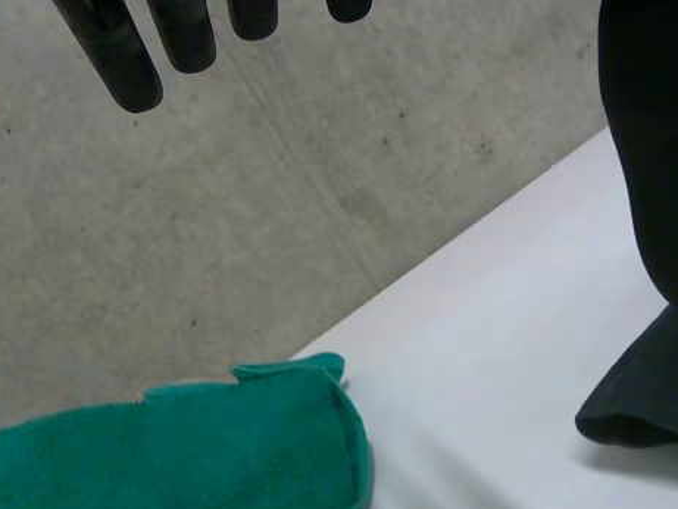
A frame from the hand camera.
Query: Calculate the distance from pixel [49, 134] to pixel [108, 314]. Answer in centimeters. A rough figure will do.
Result: 20
Query: Is the separation between pixel [80, 359] and the camera under 80 centimetres? Reply YES or NO.
Result: YES.
Query: How far back from the lens is pixel [511, 372]? Answer in centimeters. A rough figure will do.
Result: 39
Query: Pixel [84, 496] is how far from the camera? Answer in centimeters. A rough figure will do.
Result: 32
Query: How far off is pixel [49, 134] from whoever took this picture? Answer in centimeters. A rough figure will do.
Result: 61
